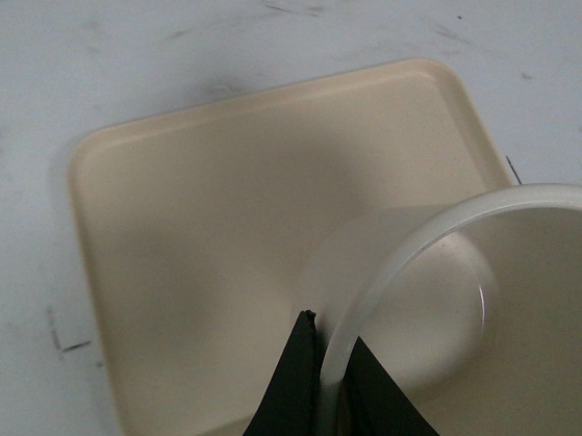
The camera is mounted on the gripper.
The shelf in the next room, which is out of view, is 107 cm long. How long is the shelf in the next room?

The shelf in the next room is 107 cm long.

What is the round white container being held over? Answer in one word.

Tray

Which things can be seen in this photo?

A round white container, a beige tray, a black gripper and a marked white surface

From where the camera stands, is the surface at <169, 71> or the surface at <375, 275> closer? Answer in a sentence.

Checking the surface at <169, 71> against the surface at <375, 275>, the one with less depth is the surface at <375, 275>.

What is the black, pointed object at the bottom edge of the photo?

It is the gripper holding the rim of a round white container.

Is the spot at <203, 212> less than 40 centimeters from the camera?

yes

